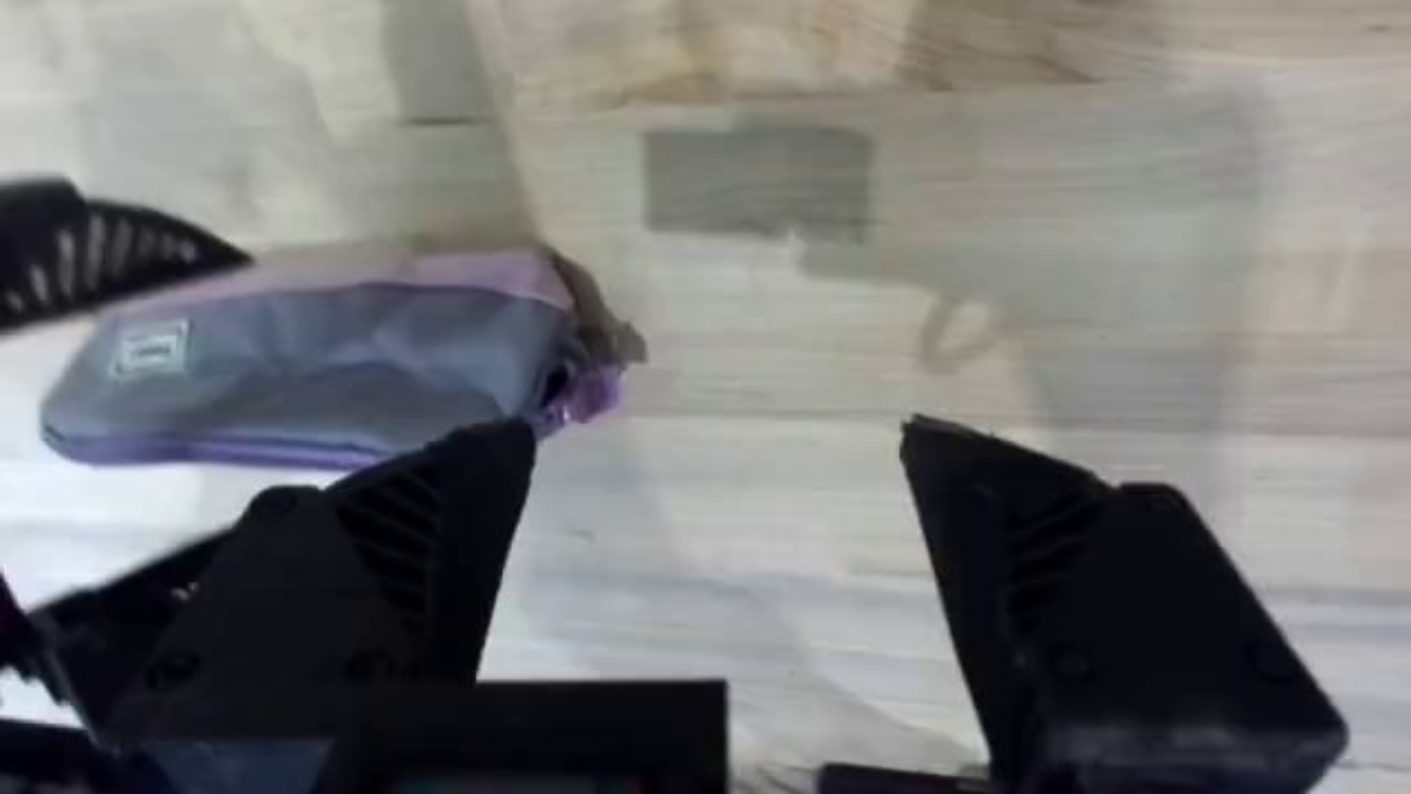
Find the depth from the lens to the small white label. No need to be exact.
approx. 329 mm
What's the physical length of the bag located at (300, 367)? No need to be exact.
approx. 221 mm
